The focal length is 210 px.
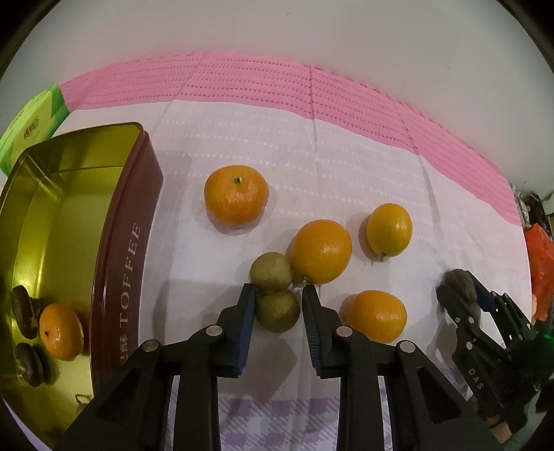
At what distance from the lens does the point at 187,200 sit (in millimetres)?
140

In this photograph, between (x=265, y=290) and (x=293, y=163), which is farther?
(x=293, y=163)

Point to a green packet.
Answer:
(31, 125)

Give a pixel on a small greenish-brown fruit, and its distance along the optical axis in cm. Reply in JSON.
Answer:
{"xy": [278, 311], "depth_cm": 10.5}

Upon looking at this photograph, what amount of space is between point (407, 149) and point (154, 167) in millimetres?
270

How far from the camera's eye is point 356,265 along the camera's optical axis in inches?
5.75

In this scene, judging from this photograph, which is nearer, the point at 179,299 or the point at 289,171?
the point at 179,299

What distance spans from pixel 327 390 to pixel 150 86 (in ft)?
1.15

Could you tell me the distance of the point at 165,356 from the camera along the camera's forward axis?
0.204ft

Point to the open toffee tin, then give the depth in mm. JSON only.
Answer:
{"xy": [121, 243], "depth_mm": 88}

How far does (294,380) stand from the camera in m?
0.11

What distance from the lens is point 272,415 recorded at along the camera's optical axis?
9.6 cm

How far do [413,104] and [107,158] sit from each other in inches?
17.36

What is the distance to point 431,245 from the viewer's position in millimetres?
168

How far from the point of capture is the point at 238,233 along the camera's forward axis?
138mm

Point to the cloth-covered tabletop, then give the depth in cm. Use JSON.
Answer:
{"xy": [346, 166], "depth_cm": 18.0}

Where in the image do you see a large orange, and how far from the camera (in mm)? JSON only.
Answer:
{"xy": [321, 251], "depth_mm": 110}

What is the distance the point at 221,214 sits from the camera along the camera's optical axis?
119 mm

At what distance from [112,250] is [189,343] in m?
0.06

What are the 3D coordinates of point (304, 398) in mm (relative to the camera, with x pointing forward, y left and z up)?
(105, -17, -103)

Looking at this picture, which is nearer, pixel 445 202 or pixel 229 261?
pixel 229 261

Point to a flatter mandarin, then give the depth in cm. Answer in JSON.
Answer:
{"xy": [235, 195], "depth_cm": 11.5}

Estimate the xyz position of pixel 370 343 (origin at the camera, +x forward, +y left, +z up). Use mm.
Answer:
(66, -34, -40)
